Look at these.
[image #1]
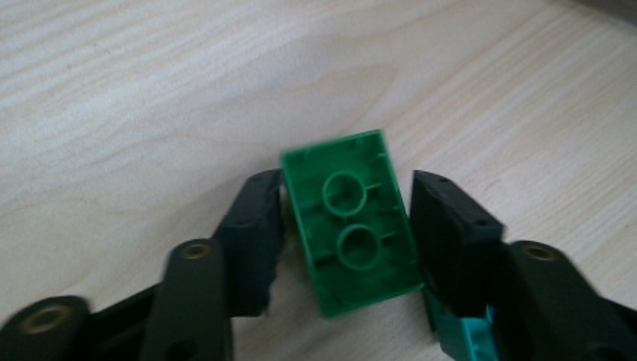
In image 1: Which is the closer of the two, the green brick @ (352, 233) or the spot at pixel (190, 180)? green brick @ (352, 233)
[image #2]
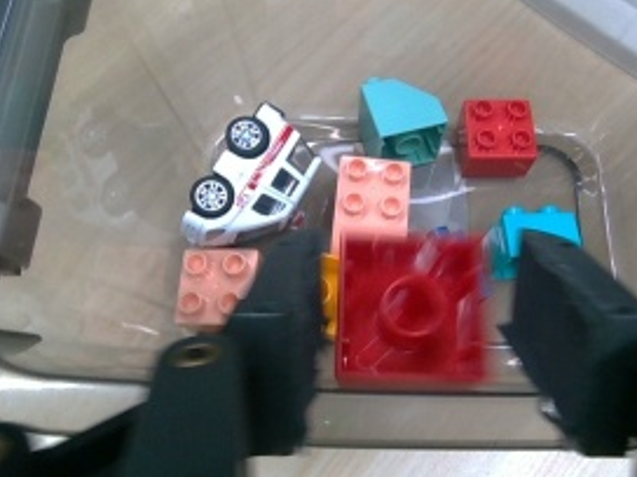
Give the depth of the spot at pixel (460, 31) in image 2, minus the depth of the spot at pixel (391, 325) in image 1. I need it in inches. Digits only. 6.3
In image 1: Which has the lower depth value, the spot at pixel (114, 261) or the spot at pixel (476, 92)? spot at pixel (114, 261)
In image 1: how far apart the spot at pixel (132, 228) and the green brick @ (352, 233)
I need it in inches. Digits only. 2.9
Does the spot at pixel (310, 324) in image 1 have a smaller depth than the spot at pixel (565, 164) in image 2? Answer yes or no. Yes
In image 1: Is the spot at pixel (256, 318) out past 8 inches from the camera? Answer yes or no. No
